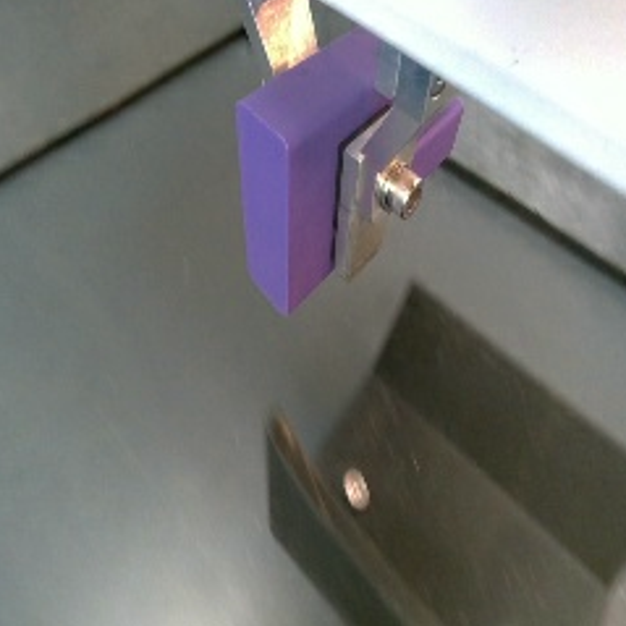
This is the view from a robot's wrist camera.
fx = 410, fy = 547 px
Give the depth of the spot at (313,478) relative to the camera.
4.8 inches
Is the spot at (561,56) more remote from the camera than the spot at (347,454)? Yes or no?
No
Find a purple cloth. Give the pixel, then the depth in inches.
There isn't a purple cloth in this view.
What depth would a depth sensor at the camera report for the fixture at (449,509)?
7.1 inches
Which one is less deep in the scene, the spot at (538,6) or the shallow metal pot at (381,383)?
The camera can't see the shallow metal pot from here.
